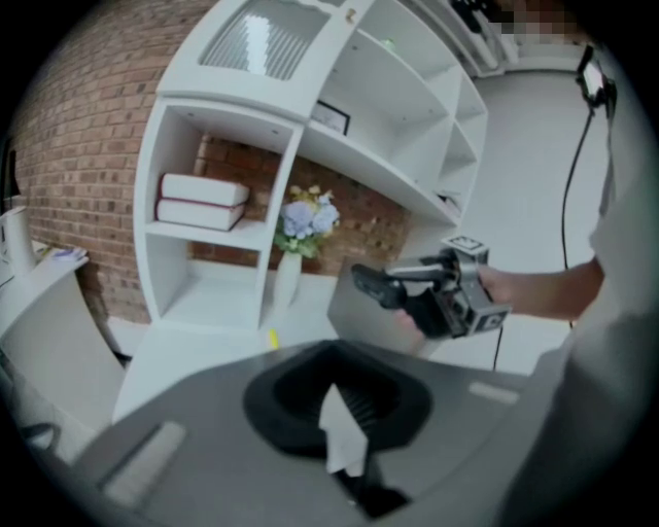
How far into the scene is the mouse at pixel column 374, row 285, counting from the camera?

23.7 centimetres

Depth to the point at column 418, row 131, please.

42.5 centimetres

From the mouse at pixel column 374, row 285, how far is the point at column 373, row 183?

43.7 centimetres

From the camera, how far is the point at column 461, row 198?

52.9 centimetres

What's the distance to the point at column 205, row 317 from the camera position?

34.5 centimetres

Which one is closer to the lens, the point at column 220, row 167 or the point at column 427, row 281, in this image?

The point at column 427, row 281

Pick the farther one: the point at column 373, row 183 or the point at column 449, row 297.

The point at column 373, row 183

Work out how far the point at column 427, row 281 is from the point at column 205, row 317.

51.8 centimetres

